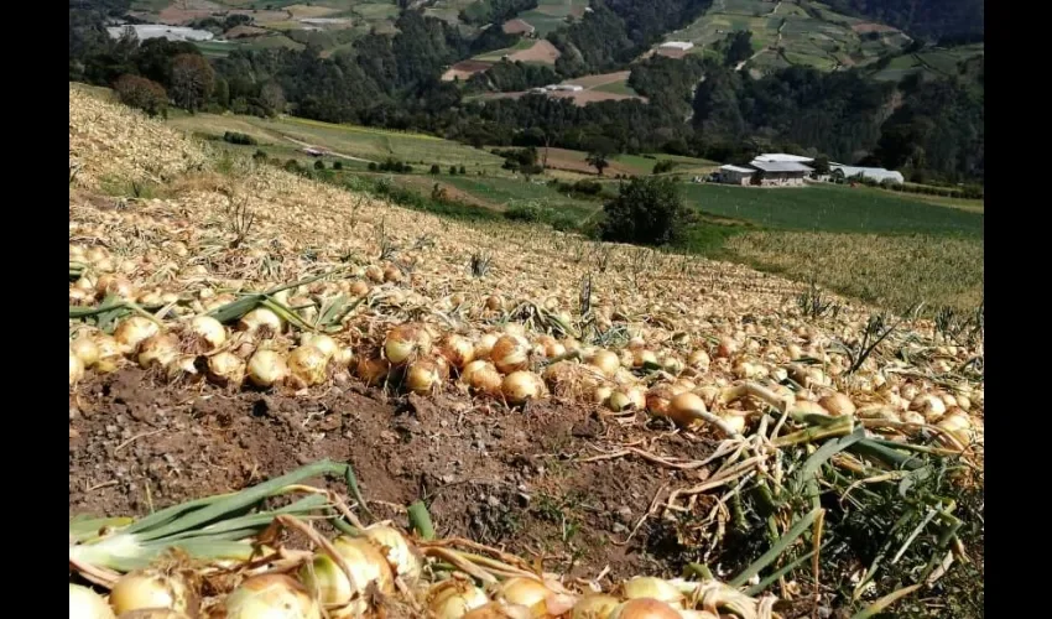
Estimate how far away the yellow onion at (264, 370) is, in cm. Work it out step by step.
Opposite edges: (246, 368), (287, 368)
Physical span ≈ 16.0 cm
Apparent span = 287 − 246 = 41 px
Focal length ≈ 690 px
Depth = focal length × physical span ÷ apparent span = 690 × 16.0 ÷ 41 = 269.3 cm
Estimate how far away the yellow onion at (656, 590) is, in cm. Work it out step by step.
Opposite edges: (622, 586), (684, 597)
Physical span ≈ 15.0 cm
Apparent span = √((684 − 622)² + (597 − 586)²) = 63 px
Depth = focal length × physical span ÷ apparent span = 690 × 15.0 ÷ 63 = 164.3 cm
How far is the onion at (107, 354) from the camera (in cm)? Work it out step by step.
Opposite edges: (108, 335), (108, 372)
Physical span ≈ 13.9 cm
Apparent span = 372 − 335 = 37 px
Depth = focal length × physical span ÷ apparent span = 690 × 13.9 ÷ 37 = 259.2 cm
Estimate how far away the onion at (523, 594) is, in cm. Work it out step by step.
Opposite edges: (497, 590), (547, 611)
Physical span ≈ 12.6 cm
Apparent span = √((547 − 497)² + (611 − 590)²) = 54 px
Depth = focal length × physical span ÷ apparent span = 690 × 12.6 ÷ 54 = 161.0 cm
